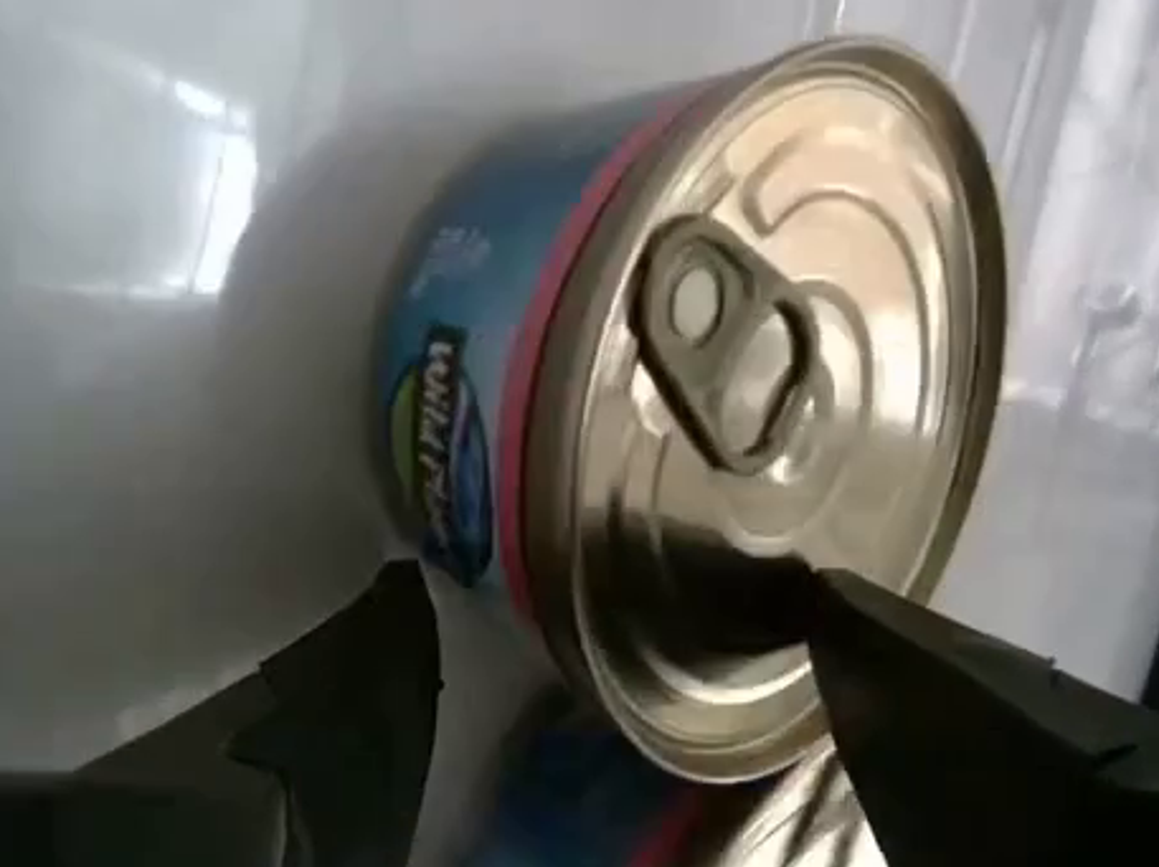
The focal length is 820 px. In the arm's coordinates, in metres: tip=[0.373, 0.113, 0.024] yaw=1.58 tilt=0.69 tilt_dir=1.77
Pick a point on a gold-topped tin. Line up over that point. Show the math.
Gold-topped tin: pixel (746, 404)
Spot straight below the gripper: (633, 599)
Error right in the image ≈ -0.002 m
Error up in the image ≈ 0.028 m
Image right, in the arm's axes = (cos(yaw), sin(yaw)) = (cos(1.58), sin(1.58)) = (-0.009, 1.000)
Image up, in the arm's axes = (-sin(yaw), cos(yaw)) = (-1.000, -0.009)
Move = error right * image right + error up * image up = -0.002 * (-0.009, 1.000) + 0.028 * (-1.000, -0.009) = (-0.028, -0.002) m
New position = tip + move = (0.373, 0.113) + (-0.028, -0.002) = (0.345, 0.111) m
Distance to move = sqrt((-0.028)^2 + (-0.002)^2) = 0.028 m
Lined up before the move (within 0.02 m)? 0.028 >= 0.02, so no
